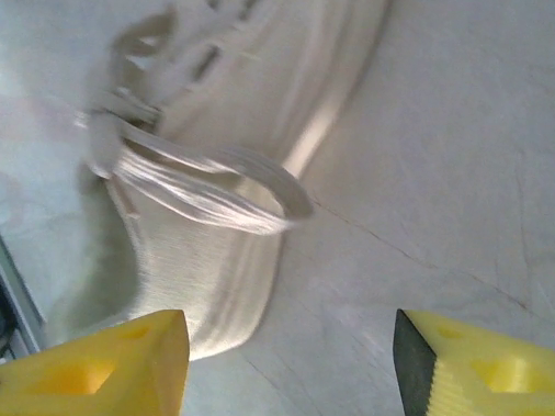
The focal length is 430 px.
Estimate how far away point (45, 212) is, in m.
0.374
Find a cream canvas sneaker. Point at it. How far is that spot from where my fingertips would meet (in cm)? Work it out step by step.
Where the fingertips would meet: pixel (291, 333), depth ~ 9.3 cm
Cream canvas sneaker: pixel (229, 86), depth ~ 17.0 cm
Ahead = object depth - fingertip depth = 17.0 - 9.3 = 7.7 cm
Right of the fingertips ~ -2.3 cm
Down from the fingertips ~ -6.8 cm
Straight-line distance = sqrt(ahead**2 + right**2 + down**2) = sqrt(7.7**2 + (-2.3)**2 + (-6.8)**2) = 10.5 cm
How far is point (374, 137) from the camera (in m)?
0.195
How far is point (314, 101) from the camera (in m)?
0.182
